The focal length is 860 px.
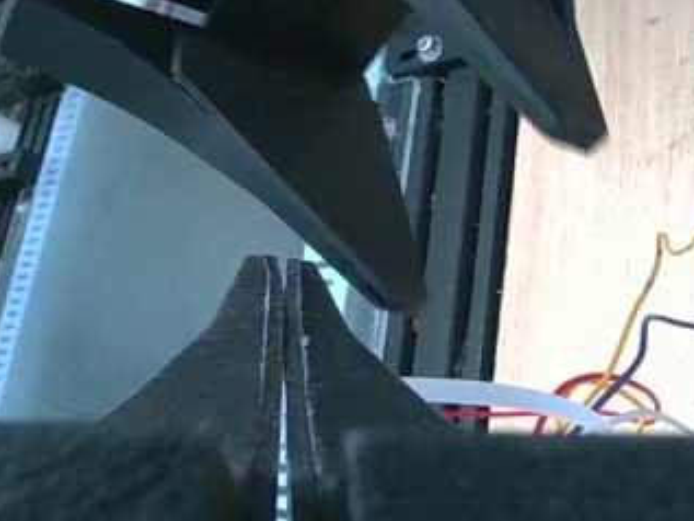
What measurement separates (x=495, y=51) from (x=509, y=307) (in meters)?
0.255

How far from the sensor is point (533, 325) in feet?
1.269

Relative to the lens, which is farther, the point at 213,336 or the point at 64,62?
the point at 64,62

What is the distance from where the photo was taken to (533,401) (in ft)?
1.229

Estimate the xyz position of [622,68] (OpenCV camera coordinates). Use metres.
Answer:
(0.126, -0.088, 0.391)

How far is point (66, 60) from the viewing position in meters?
0.199

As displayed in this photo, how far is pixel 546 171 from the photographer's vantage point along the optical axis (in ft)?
1.330

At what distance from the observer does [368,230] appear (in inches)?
7.83

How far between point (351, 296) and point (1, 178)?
49.4cm

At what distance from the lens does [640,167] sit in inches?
14.63

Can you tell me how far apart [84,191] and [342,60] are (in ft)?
1.784

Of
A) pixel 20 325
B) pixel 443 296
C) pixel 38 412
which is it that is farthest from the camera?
pixel 20 325

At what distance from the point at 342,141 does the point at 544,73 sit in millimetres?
71

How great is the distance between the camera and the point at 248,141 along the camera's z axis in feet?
0.641

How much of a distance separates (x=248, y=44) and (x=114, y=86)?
0.037 metres

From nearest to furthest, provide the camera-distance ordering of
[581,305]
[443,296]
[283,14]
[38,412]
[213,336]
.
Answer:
[213,336]
[283,14]
[581,305]
[443,296]
[38,412]

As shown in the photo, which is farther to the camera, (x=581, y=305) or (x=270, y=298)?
(x=581, y=305)

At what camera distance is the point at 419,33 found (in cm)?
47.4

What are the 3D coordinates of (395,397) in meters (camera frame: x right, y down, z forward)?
(0.005, 0.014, 0.088)

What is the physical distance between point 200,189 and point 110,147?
0.521 ft

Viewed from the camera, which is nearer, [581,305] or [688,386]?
[688,386]

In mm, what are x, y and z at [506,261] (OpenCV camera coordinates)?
(74, 0, 406)

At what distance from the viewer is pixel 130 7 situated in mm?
199
